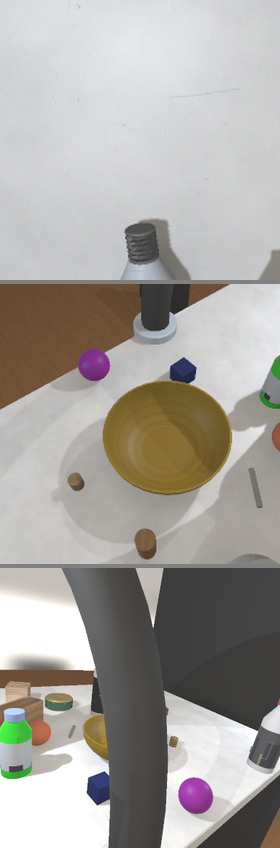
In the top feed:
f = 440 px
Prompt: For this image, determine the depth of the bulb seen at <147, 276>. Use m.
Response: 0.153 meters.

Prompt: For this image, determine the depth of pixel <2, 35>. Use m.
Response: 0.167 meters.

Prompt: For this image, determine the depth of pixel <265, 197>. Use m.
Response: 0.159 meters.

